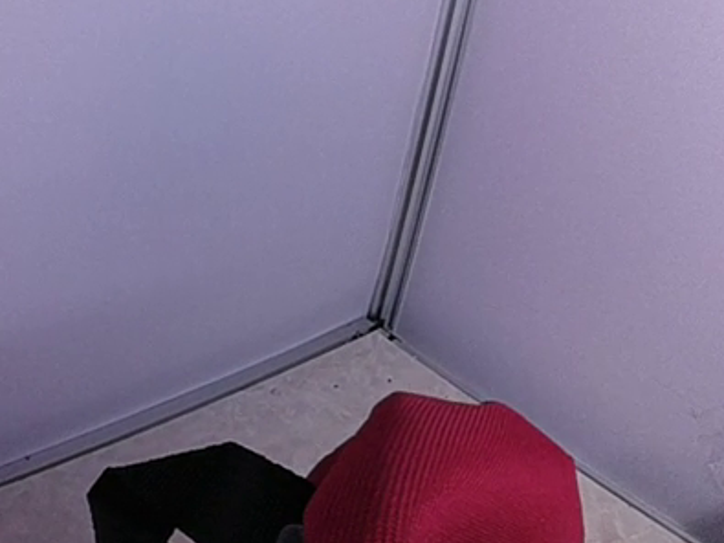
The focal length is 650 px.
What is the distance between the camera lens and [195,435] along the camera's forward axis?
64.3 cm

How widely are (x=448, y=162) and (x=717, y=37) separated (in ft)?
1.227

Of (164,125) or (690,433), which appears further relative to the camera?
(690,433)

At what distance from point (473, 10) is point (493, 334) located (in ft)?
1.349

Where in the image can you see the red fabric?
[462,523]

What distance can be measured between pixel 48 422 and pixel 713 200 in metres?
0.712

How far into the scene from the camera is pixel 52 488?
53.2 cm

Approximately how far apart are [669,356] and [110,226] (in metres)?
0.603

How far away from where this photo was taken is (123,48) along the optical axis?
18.13 inches

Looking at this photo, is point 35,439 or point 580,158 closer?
point 35,439

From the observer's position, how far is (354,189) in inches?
30.33

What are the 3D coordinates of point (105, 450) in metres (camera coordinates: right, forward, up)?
(-0.252, 0.595, -0.181)

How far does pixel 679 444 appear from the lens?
0.694 meters

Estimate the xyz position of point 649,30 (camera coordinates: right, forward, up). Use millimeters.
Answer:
(307, 604, 247)

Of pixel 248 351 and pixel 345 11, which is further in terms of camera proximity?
pixel 248 351

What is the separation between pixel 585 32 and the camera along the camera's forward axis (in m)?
0.654

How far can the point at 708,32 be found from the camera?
56.3cm

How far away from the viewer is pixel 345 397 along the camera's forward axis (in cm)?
75.1
